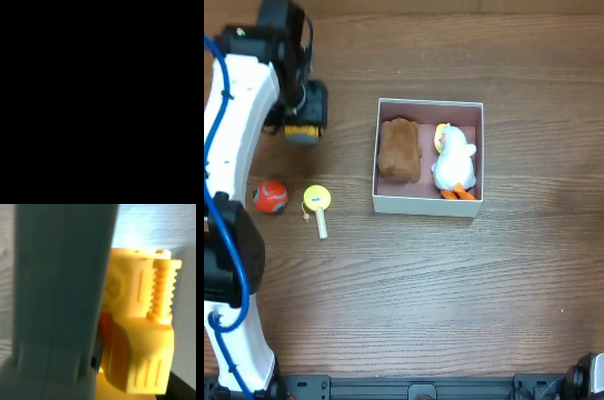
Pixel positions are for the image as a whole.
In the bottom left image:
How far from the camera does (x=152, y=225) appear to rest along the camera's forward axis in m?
0.221

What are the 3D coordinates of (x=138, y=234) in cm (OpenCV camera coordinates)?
(5.0, -8.4, 22.2)

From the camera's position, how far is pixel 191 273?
0.713 ft

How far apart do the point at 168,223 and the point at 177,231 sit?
15mm

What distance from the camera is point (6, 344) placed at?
244mm

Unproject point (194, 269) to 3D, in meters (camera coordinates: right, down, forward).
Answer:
(0.115, -0.039, 0.215)

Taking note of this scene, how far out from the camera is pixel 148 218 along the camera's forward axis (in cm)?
21.8

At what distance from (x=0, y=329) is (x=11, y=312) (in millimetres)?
31

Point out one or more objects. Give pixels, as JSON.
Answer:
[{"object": "yellow ridged plastic toy", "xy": [144, 323]}]

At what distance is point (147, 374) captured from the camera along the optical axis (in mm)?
62

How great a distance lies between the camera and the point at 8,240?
0.699ft

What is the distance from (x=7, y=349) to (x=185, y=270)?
0.863 feet

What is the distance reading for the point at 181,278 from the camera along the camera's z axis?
9.14 inches

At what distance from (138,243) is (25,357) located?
0.684 ft

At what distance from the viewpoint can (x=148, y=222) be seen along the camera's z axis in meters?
0.219
